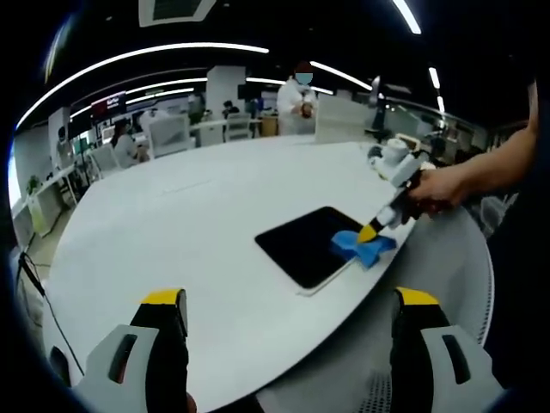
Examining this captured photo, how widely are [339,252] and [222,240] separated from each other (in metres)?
0.233

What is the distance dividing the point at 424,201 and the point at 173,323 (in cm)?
35.0

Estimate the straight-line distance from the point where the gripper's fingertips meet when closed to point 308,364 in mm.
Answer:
147

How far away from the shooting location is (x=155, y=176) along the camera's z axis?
65.8 centimetres

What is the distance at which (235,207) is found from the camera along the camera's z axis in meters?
0.462

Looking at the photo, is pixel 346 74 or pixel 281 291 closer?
pixel 281 291

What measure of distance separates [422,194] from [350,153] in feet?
3.012

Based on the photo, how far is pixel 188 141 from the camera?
1.752 m

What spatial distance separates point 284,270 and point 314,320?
0.101 m

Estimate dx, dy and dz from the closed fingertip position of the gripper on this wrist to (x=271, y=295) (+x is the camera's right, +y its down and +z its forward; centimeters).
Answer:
(-1.6, 7.8, 12.9)

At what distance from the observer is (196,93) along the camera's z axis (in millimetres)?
4235

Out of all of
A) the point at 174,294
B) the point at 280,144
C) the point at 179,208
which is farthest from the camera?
the point at 280,144

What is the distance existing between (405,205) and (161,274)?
0.446 metres

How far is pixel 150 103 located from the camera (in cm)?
364.9

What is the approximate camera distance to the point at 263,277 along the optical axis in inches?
11.14

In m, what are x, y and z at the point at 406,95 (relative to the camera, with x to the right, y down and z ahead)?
(3.696, -3.478, 3.770)

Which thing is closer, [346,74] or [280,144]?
[280,144]

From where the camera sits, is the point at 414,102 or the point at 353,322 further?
the point at 414,102

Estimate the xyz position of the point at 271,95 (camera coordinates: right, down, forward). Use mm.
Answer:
(-426, -3734, 5141)

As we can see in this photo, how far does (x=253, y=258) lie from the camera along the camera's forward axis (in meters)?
0.319

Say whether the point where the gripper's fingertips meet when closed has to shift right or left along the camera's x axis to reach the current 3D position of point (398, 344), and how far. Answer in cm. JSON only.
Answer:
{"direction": "right", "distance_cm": 5.6}

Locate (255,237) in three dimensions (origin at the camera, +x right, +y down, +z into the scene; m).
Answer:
(-0.057, 0.056, 0.362)

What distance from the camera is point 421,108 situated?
359.8cm

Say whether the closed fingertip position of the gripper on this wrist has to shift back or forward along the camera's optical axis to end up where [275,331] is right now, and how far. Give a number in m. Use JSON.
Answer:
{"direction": "forward", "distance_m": 0.078}

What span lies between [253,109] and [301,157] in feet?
13.101

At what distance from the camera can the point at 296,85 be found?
1.477 metres

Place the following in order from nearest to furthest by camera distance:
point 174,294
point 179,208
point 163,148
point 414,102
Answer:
point 174,294 < point 179,208 < point 163,148 < point 414,102
